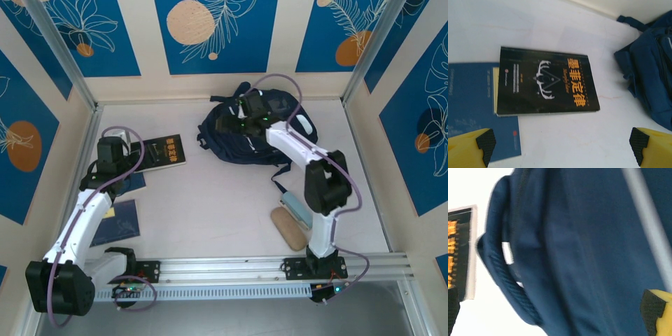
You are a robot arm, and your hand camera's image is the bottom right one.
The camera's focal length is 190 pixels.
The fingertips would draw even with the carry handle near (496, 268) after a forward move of 9.4 cm.
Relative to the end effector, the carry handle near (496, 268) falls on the left.
